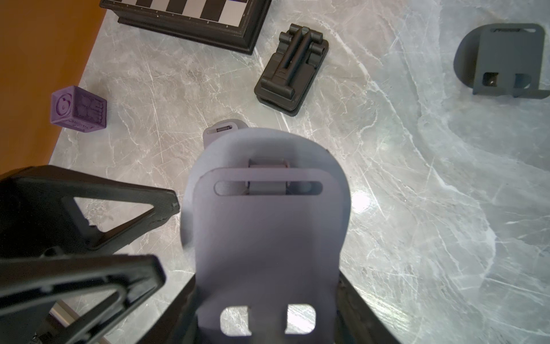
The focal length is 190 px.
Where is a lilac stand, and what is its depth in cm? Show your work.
Location: (79, 109)
Edges: (74, 129), (84, 90)
Apparent span = sqrt((84 - 74)^2 + (129 - 90)^2) = 40 px
Physical span ≈ 7.5 cm
Distance from the camera = focal length * physical span / apparent span = 190 * 7.5 / 40 = 35.6 cm
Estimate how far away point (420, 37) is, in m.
0.263
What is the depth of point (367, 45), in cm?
27.9
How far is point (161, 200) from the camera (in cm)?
13.4
